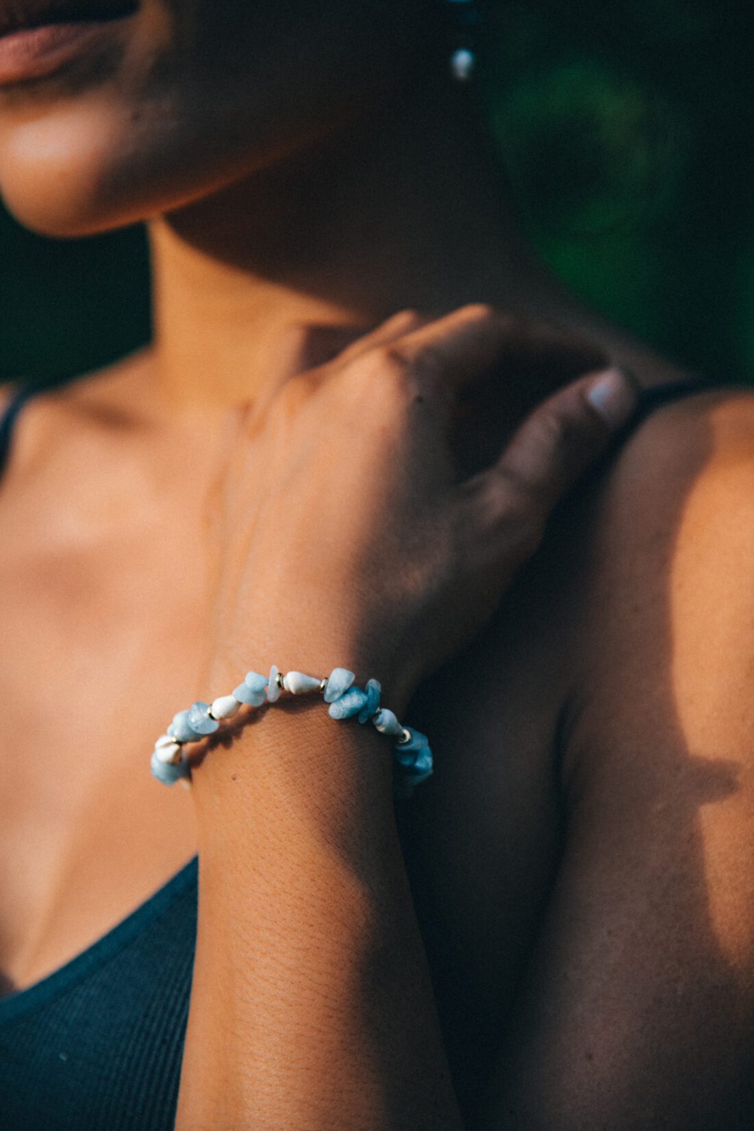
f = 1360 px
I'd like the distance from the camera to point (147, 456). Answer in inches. 21.1 in
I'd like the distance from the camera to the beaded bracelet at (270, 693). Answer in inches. 14.2 in
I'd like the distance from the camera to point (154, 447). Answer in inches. 21.2 in
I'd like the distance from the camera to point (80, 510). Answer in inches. 20.9 in
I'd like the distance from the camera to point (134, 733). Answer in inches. 17.5 in
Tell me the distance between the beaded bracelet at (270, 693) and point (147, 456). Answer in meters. 0.202 m
